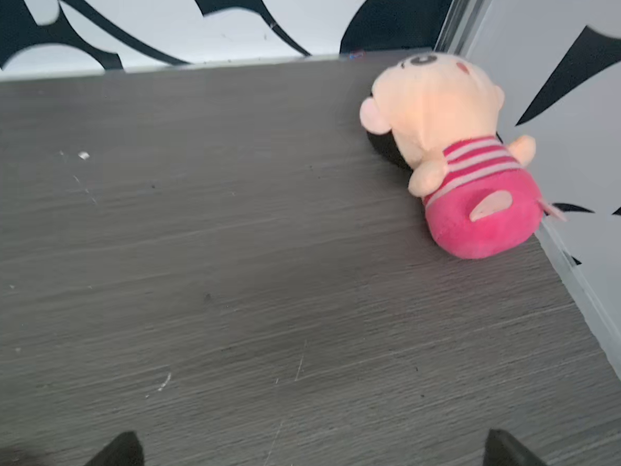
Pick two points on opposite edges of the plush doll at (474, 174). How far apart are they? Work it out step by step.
True span ≈ 16.8 cm
Opposite edges: (403, 60), (518, 244)
Span in the image = √((518 − 403)² + (244 − 60)²) = 217 px
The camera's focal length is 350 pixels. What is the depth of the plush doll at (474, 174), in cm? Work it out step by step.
Distance from the camera = focal length × true span ÷ span in the image = 350 × 16.8 ÷ 217 = 27.1 cm
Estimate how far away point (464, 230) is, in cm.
26.6
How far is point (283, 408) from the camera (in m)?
0.24
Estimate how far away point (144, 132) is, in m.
0.34
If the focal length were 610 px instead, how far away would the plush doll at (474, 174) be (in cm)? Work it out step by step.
Distance from the camera = focal length × true span ÷ span in the image = 610 × 16.8 ÷ 217 = 47.2 cm
